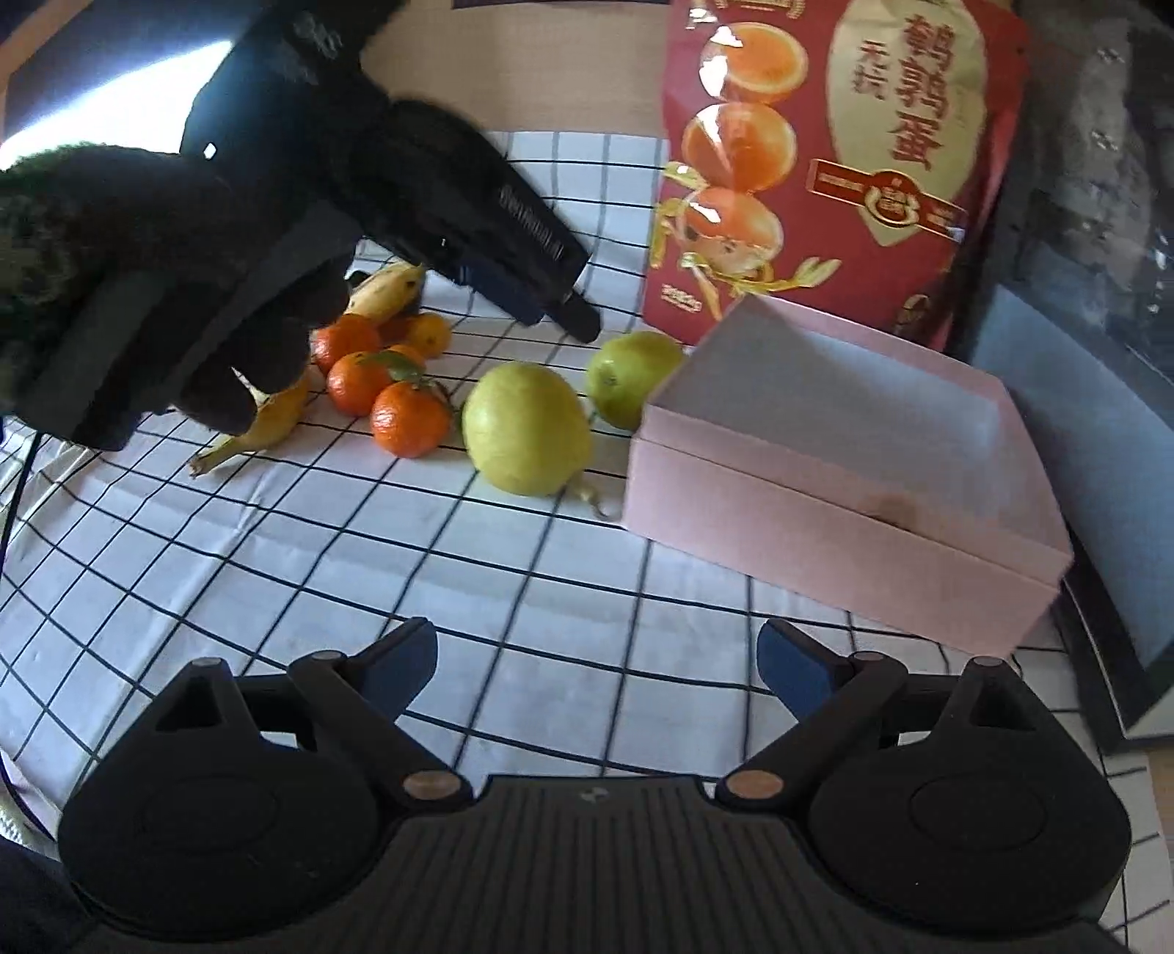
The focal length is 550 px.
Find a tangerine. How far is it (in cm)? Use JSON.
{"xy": [409, 415], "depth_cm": 27.5}
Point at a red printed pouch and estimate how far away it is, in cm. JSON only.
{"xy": [841, 140], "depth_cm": 28.8}
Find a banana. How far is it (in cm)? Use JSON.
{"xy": [397, 282], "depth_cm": 33.8}
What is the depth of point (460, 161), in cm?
11.8
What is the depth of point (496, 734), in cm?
17.4
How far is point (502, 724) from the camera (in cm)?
17.7
